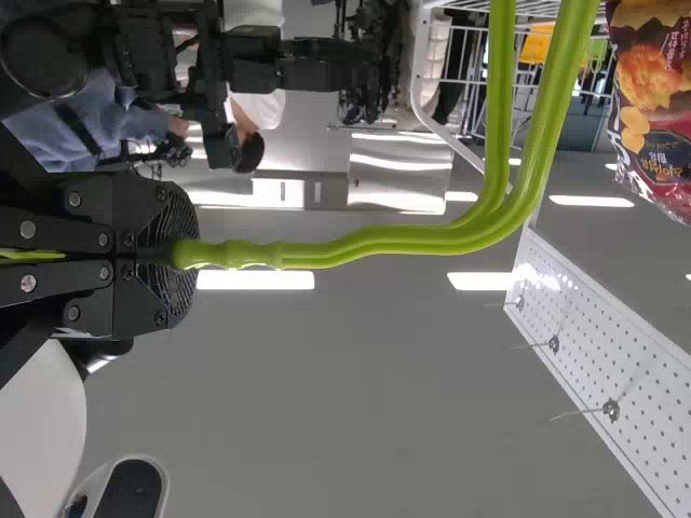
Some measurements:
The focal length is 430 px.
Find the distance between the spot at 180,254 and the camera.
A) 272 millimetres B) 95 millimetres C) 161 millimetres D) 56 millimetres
C)
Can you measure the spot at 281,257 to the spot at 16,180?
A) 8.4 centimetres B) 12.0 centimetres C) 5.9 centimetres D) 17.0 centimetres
A)
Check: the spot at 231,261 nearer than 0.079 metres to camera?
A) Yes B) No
B)
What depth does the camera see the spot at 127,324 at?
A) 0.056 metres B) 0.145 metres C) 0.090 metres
B)
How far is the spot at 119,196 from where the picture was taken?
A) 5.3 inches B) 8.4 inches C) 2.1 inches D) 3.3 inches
A)
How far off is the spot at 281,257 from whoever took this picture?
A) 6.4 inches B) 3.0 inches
A)
